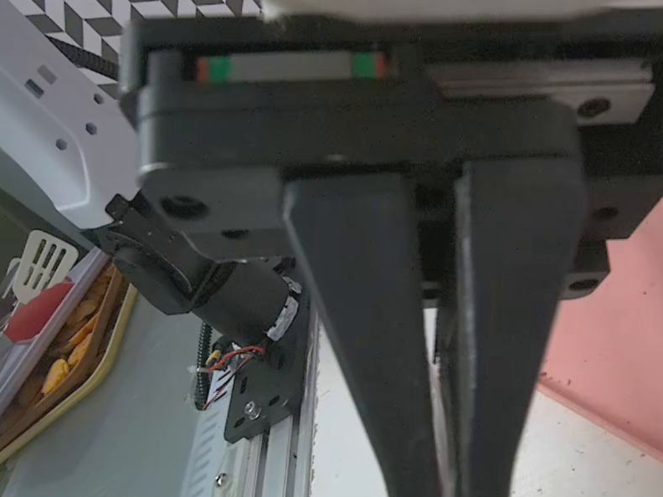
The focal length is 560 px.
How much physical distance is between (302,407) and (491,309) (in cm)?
28.3

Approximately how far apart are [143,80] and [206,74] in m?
0.011

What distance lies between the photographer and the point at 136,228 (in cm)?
38.0

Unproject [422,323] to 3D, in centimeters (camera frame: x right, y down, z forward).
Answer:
(1.6, 1.2, 9.3)

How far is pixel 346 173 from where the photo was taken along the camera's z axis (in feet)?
0.319

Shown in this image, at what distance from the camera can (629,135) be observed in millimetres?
111

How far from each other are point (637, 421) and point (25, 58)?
34.9 centimetres

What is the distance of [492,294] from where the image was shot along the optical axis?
92mm

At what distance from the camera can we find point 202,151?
9.7 cm

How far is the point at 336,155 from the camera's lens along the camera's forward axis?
96 mm

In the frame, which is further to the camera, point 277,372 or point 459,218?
point 277,372

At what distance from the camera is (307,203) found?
9.5cm

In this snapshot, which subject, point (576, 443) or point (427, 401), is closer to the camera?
point (427, 401)

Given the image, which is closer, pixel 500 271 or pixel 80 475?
pixel 500 271

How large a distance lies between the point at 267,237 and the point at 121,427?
46.3cm

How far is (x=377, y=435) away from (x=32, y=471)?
2.022 feet

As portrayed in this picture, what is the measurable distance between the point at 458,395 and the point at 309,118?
5.0 cm

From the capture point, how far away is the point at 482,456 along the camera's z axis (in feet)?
0.293

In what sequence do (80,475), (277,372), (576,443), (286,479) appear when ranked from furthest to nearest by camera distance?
(80,475), (277,372), (286,479), (576,443)

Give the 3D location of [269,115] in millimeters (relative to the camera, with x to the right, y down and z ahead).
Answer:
(-9, -19, 99)

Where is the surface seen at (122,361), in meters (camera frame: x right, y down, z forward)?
(-0.212, 0.114, 0.606)

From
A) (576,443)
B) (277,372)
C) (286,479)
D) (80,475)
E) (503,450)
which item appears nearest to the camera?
(503,450)

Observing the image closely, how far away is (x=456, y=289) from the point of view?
0.310ft
